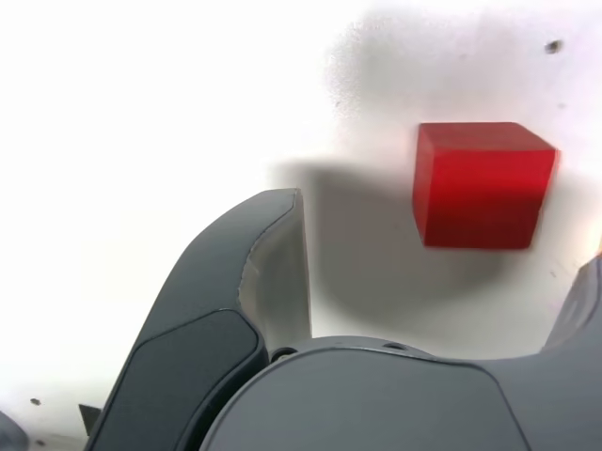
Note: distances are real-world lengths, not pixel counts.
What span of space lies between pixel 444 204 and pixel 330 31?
8.3cm

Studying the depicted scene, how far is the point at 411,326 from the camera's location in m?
0.216

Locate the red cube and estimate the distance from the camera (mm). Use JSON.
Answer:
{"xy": [482, 184], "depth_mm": 129}

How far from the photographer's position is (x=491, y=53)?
144 millimetres

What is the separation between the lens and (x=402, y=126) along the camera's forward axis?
163mm

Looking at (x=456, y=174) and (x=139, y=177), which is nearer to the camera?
(x=456, y=174)

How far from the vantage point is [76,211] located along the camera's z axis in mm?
210

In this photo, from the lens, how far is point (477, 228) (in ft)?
0.447

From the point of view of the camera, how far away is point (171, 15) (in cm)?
15.4

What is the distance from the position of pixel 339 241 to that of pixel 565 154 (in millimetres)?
109

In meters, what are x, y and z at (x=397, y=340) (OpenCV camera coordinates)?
(0.060, 0.070, 0.223)

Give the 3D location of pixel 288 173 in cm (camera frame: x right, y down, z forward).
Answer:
(-0.5, -2.6, 18.1)

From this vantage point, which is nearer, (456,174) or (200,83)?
(456,174)

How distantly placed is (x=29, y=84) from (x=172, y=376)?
0.184 meters

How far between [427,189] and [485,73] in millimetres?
57

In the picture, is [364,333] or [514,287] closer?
[514,287]

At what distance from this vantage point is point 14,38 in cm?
16.8

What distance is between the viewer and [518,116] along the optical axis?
0.154 meters
